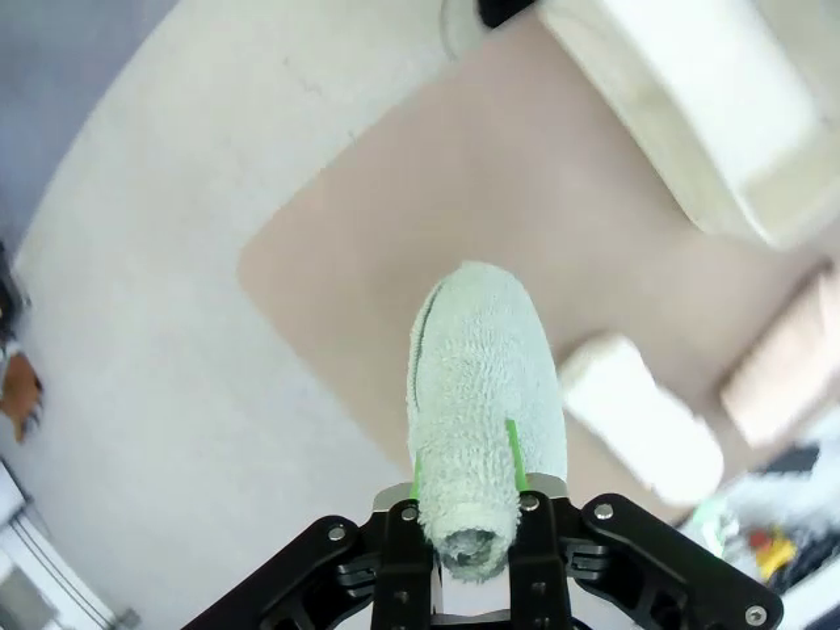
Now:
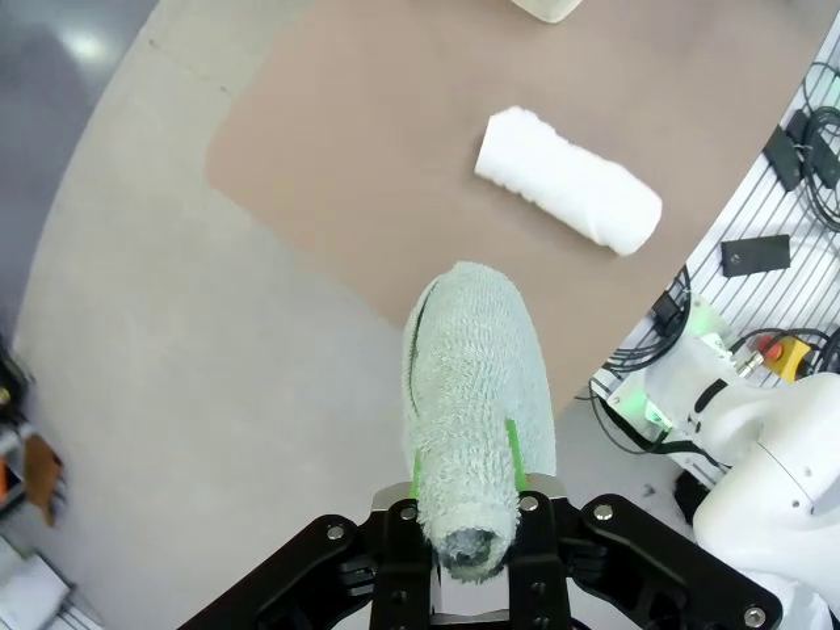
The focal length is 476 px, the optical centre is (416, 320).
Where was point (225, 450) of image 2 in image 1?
[206, 427]
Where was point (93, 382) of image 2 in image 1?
[88, 324]
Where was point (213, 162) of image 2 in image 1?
[248, 259]
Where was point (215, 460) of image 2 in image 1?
[195, 432]
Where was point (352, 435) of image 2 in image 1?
[336, 448]
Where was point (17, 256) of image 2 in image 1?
[34, 175]
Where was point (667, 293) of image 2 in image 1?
hidden
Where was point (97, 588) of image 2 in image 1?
[53, 508]
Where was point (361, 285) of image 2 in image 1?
[390, 446]
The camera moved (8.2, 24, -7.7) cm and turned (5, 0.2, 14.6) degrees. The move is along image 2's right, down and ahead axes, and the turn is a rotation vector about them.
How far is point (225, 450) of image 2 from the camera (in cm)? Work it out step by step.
Match in image 1: (206, 427)
Lens distortion: too large to triangulate
Depth by eye: about 172.7 cm
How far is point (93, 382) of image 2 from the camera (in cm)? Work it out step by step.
Match in image 1: (88, 324)
Lens distortion: too large to triangulate
Depth by eye: about 173.5 cm
